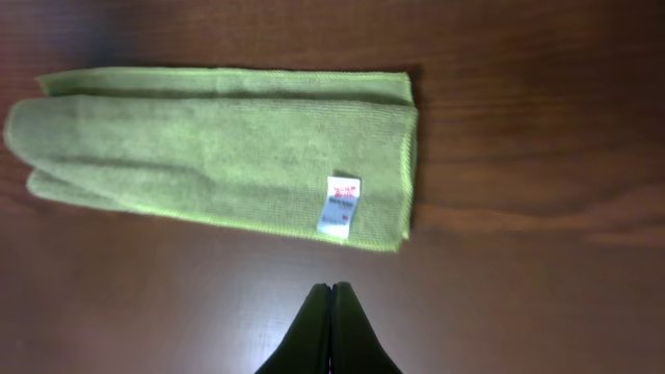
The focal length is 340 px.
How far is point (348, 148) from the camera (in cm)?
21.7
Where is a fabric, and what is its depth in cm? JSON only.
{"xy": [209, 145], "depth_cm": 23.9}
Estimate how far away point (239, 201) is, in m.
0.241
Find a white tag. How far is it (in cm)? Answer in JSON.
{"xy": [334, 224], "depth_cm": 21.9}
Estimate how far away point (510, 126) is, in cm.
21.5
